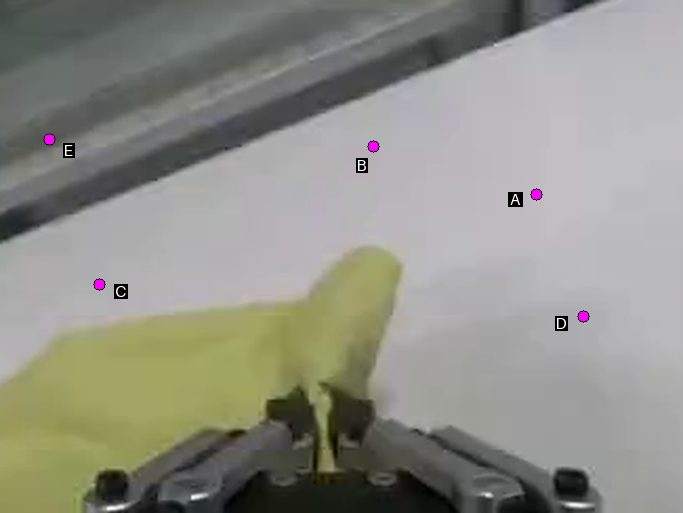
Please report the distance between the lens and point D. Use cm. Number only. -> 29
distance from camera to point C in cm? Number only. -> 46
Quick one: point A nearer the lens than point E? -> Yes.
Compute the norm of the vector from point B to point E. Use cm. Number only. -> 85
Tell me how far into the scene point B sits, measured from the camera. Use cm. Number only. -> 51
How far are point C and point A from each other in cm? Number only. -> 29
